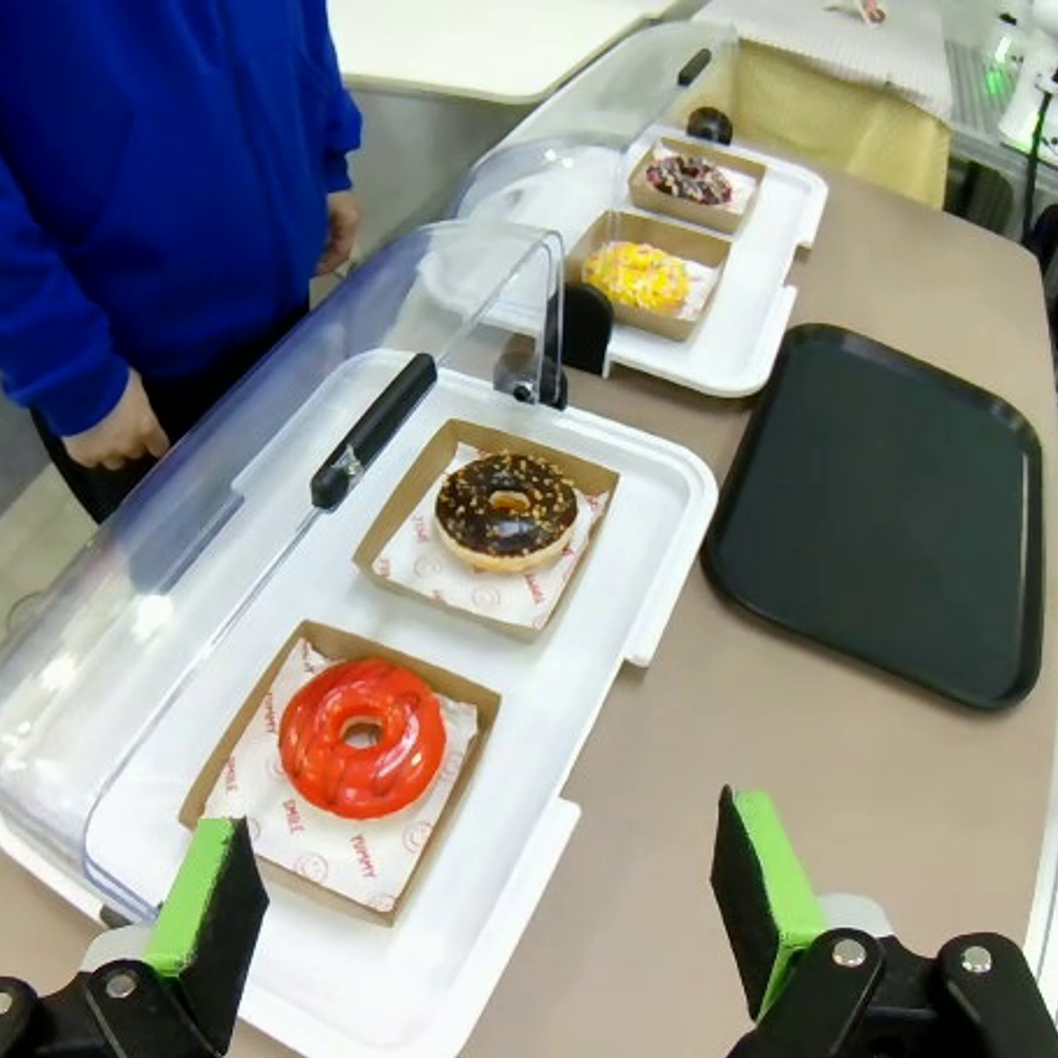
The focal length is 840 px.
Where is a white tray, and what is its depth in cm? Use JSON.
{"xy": [377, 1001], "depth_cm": 39.1}
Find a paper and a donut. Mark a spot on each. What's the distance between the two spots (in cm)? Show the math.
Paper: pixel (366, 861), depth ≈ 43.8 cm
Donut: pixel (352, 780), depth ≈ 43.1 cm
Difference across the image ≈ 4.8 cm
Depth difference = 43.8 - 43.1 = 0.7 cm
Distance = √(difference across the image² + depth difference²) = √(4.8² + 0.7²) = 4.9 cm
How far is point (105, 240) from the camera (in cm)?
57.2
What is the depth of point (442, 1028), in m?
0.37
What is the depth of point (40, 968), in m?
0.41
